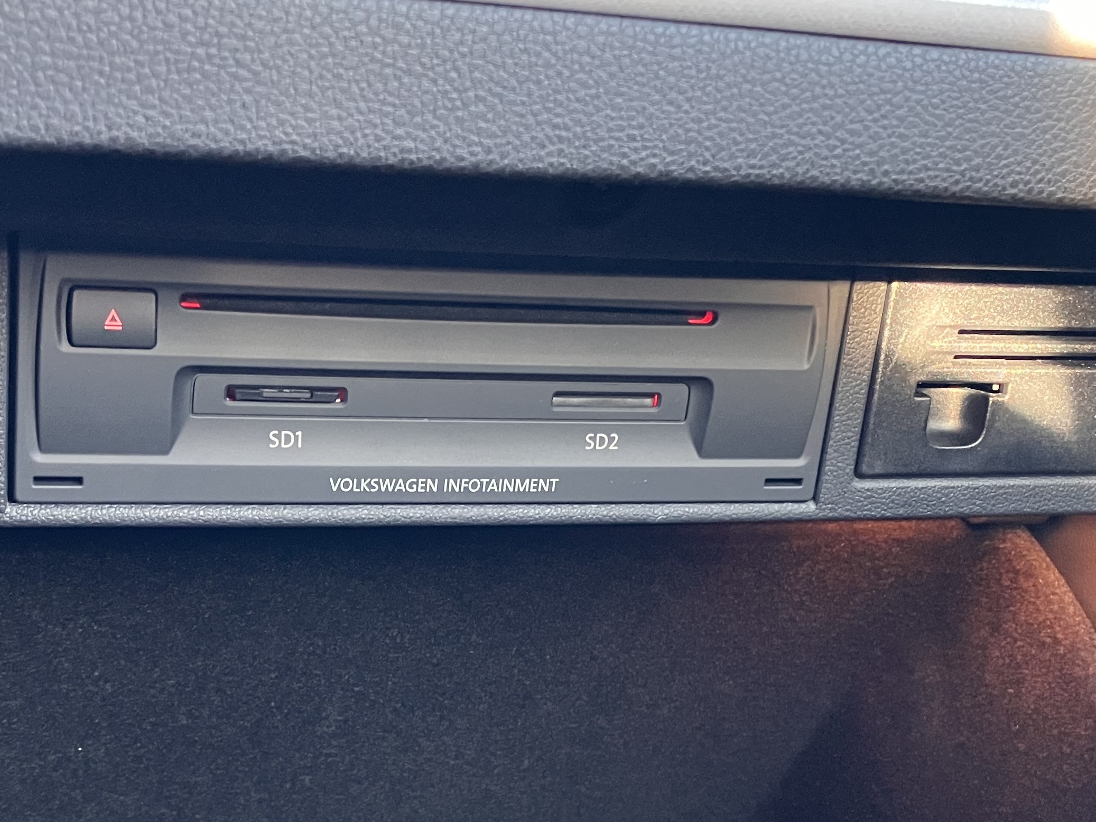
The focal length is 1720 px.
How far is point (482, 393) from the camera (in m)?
0.40
